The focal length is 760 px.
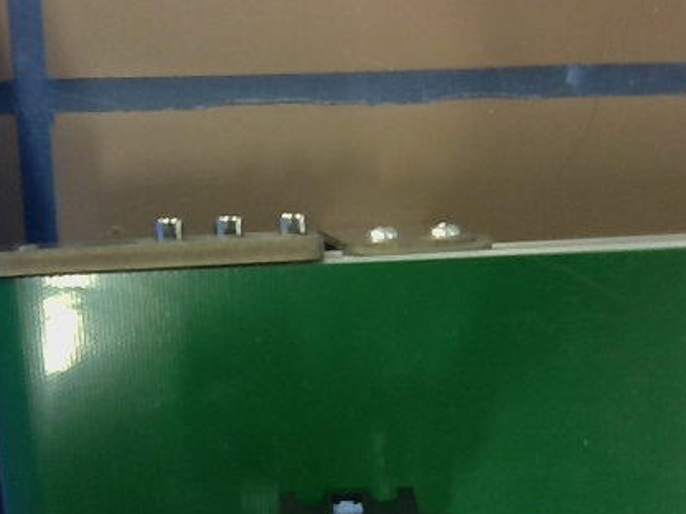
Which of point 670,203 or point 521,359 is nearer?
point 521,359

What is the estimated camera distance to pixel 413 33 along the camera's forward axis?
0.24 meters

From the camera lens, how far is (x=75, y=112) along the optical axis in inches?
9.05

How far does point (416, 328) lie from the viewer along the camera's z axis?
0.17m

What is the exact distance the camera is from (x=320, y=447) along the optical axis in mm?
175

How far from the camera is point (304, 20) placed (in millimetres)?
235

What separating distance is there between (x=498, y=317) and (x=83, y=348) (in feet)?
0.31

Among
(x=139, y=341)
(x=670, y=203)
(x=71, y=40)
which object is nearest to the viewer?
(x=139, y=341)

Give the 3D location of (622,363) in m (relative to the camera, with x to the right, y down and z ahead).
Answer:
(0.065, 0.025, 0.181)

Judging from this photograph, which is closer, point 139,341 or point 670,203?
point 139,341

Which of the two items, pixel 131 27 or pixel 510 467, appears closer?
pixel 510 467

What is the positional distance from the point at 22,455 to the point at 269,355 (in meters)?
0.06

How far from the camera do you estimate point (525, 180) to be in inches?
9.76

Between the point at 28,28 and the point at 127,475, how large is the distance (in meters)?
0.14

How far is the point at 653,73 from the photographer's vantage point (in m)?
0.25

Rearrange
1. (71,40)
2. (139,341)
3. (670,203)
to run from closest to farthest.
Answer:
1. (139,341)
2. (71,40)
3. (670,203)

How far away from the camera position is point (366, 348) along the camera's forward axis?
6.85 inches

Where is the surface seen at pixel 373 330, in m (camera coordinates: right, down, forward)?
(0.007, 0.017, 0.174)

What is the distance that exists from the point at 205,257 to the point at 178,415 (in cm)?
3.7

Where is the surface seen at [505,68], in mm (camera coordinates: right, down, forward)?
(50, -58, 244)

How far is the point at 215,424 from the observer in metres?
0.17
